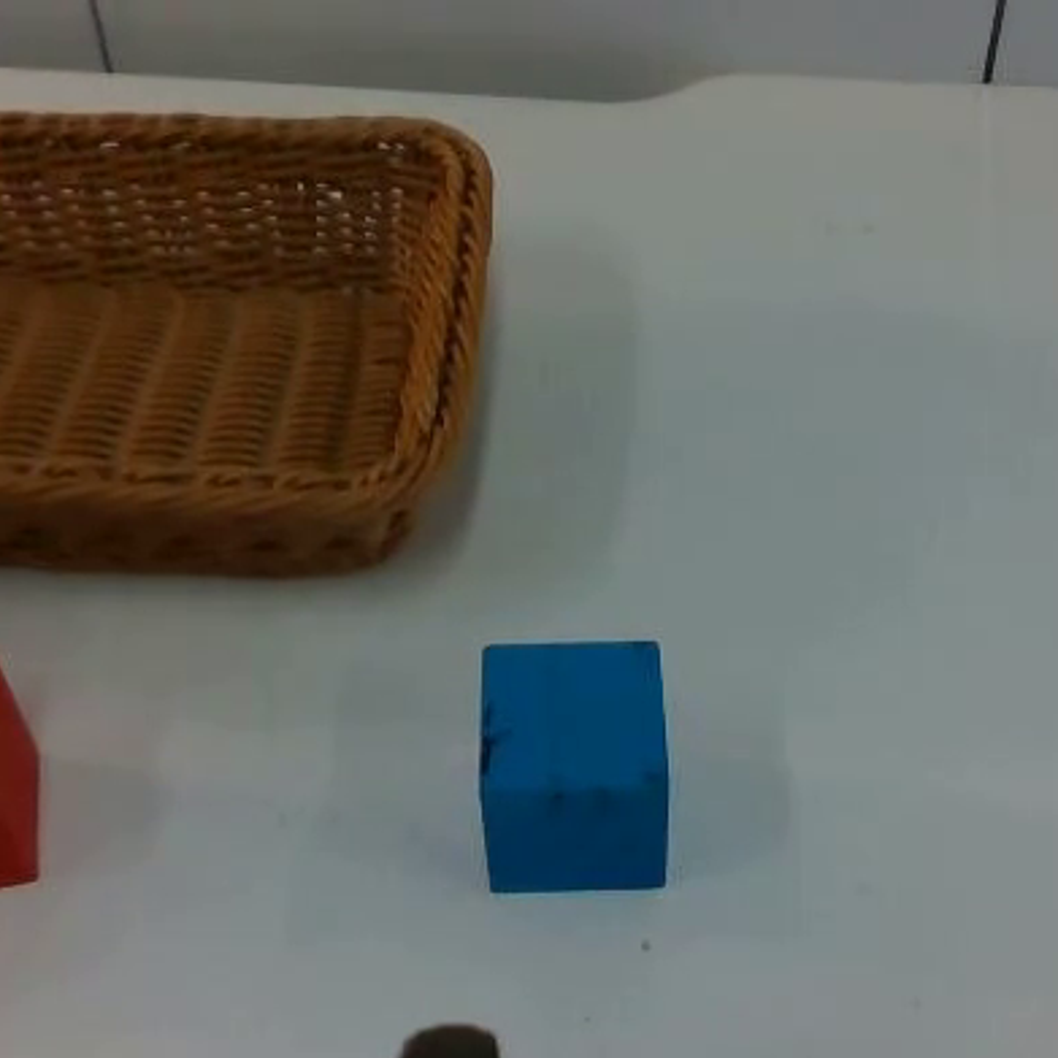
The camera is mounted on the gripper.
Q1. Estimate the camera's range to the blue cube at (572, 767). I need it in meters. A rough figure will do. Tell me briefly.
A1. The range from the camera to the blue cube at (572, 767) is 0.42m.

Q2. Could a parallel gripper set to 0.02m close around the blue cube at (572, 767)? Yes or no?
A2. No

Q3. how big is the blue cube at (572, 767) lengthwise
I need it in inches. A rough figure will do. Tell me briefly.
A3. Taking its longest dimension, the blue cube at (572, 767) measures about 3in.

